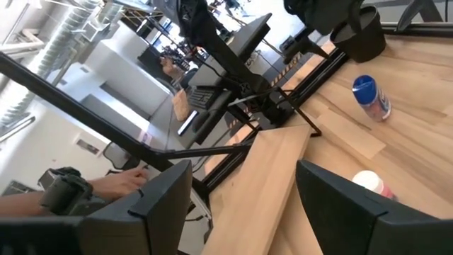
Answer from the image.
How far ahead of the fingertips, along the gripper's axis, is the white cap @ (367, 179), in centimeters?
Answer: 20.0 centimetres.
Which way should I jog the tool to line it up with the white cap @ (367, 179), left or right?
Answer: Right.
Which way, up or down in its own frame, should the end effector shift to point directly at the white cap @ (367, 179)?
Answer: Down.
